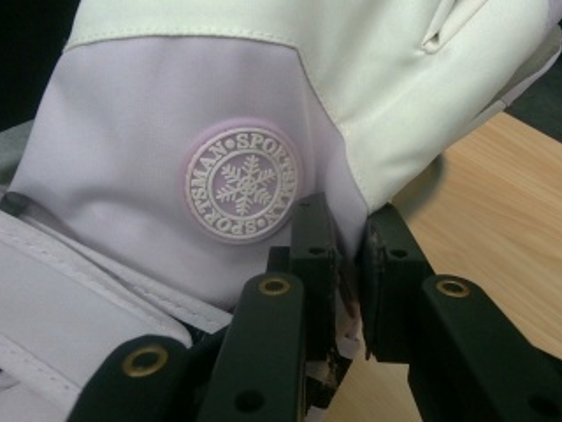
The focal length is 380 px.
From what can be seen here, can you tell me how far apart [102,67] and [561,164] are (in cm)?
40.6

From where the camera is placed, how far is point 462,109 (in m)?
0.087

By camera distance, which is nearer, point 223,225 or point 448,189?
point 223,225

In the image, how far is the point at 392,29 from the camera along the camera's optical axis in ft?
0.293

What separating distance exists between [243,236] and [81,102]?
48 mm

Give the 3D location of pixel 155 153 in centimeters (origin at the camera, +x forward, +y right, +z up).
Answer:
(8.9, -2.9, 1.3)

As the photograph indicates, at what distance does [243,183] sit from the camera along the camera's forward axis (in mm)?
92

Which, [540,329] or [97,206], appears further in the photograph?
[540,329]

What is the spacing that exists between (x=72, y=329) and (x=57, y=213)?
2.8 cm

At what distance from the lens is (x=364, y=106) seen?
0.300ft

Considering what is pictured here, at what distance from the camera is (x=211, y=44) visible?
0.087 meters

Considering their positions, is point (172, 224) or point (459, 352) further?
point (172, 224)

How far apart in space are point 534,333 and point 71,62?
308mm

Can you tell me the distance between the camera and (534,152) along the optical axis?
0.359 metres

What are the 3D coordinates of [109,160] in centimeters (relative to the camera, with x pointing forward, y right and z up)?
(9.1, -4.0, 1.2)

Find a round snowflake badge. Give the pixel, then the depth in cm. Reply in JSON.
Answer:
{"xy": [241, 187], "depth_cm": 9.2}

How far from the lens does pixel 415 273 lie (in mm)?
74

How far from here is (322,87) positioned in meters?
0.091
